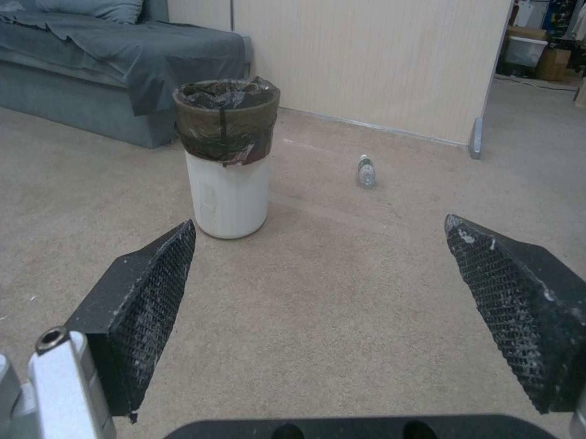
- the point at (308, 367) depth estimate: 0.530 m.
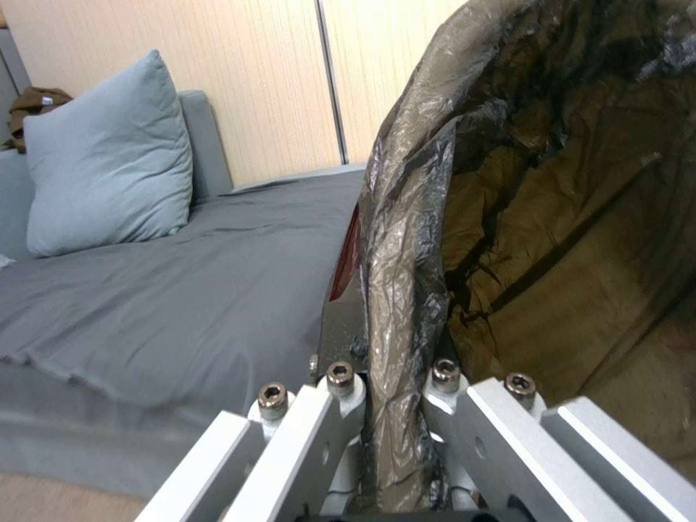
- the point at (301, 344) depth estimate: 0.535 m.
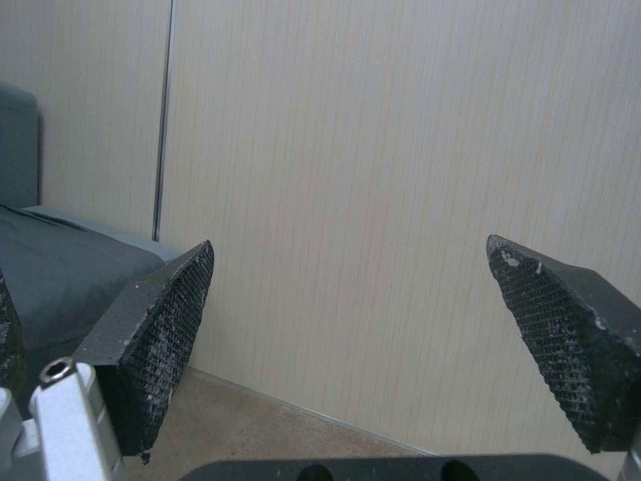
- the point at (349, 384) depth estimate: 0.952 m.
